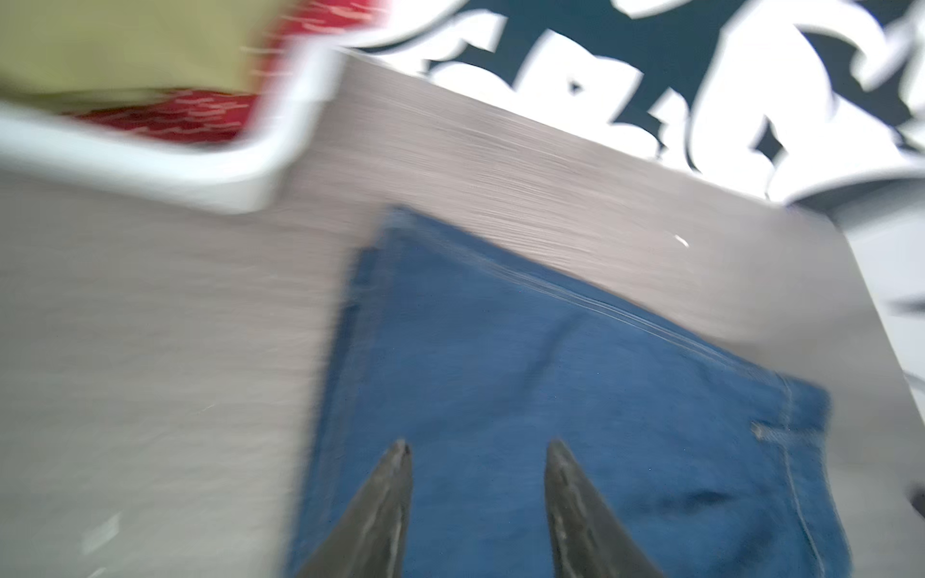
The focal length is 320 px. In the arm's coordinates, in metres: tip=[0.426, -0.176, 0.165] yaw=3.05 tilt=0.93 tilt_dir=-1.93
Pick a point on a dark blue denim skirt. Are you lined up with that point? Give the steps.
Dark blue denim skirt: at (486, 356)
Going straight down, the gripper lands at: (397, 445)
Error right in the image ≈ 0.066 m
Error up in the image ≈ 0.060 m
Image right, in the arm's axes = (cos(yaw), sin(yaw)) = (cos(3.05), sin(3.05)) = (-0.996, 0.091)
Image up, in the arm's axes = (-sin(yaw), cos(yaw)) = (-0.091, -0.996)
Move = error right × image right + error up × image up = 0.066 × (-0.996, 0.091) + 0.060 × (-0.091, -0.996) = (-0.071, -0.054) m
Goal = tip + move = (0.426, -0.176) + (-0.071, -0.054) = (0.355, -0.230) m
Distance to move = √((-0.071)² + (-0.054)²) = 0.089 m
Lined up (within 0.02 m)? 0.089 ≥ 0.02, so no
